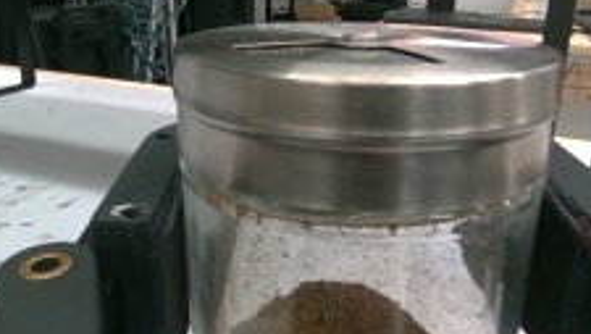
Of pixel column 405, row 319 and pixel column 1, row 219, which one is farther from the camera?
The more distant is pixel column 1, row 219.

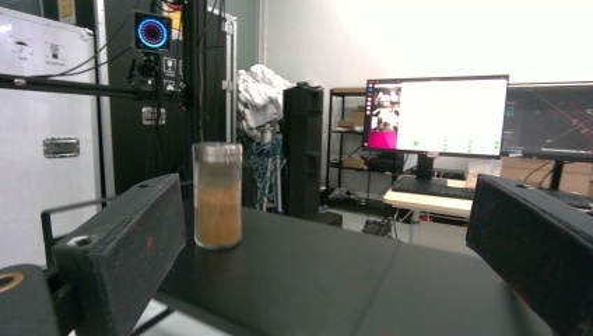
Of pixel column 354, row 262 and pixel column 283, row 24, which one is farther from the camera?
The more distant is pixel column 283, row 24.

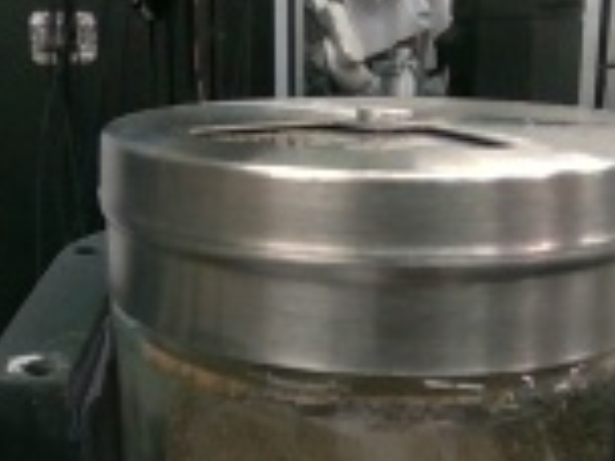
Of pixel column 155, row 66 and pixel column 414, row 78, which one is farther from the camera?
The more distant is pixel column 414, row 78.

